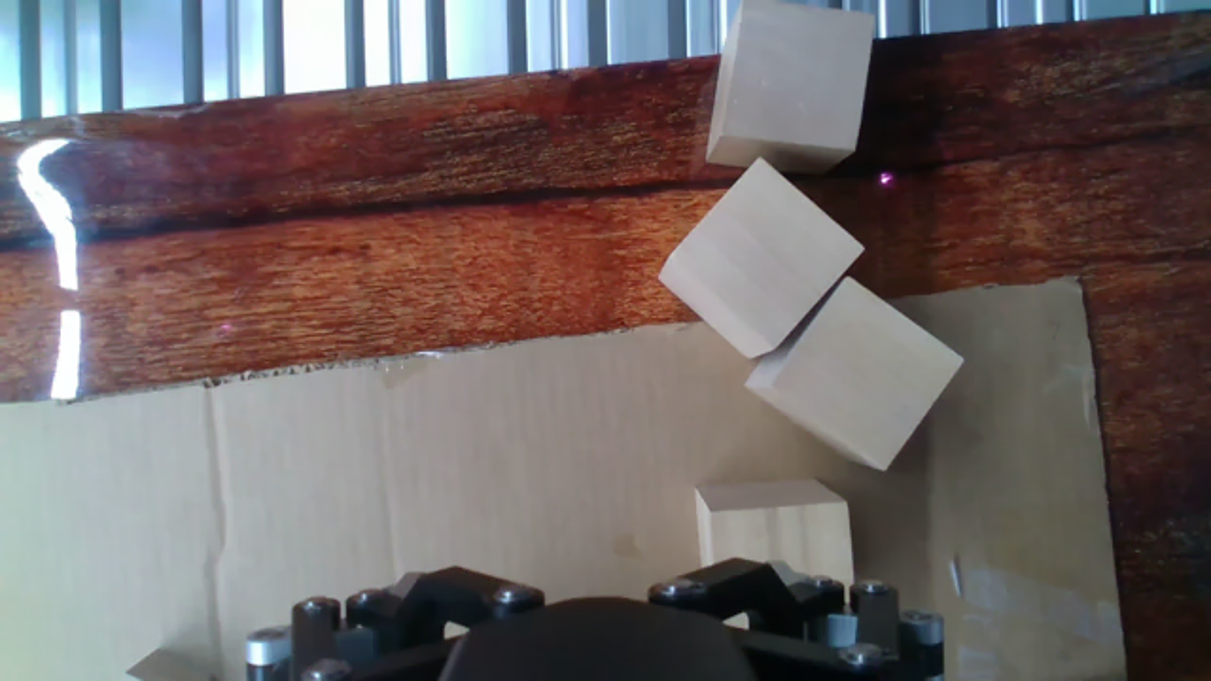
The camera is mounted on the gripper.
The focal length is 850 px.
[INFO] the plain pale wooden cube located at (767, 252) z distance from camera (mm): 365
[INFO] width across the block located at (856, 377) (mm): 62
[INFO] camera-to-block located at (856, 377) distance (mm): 362
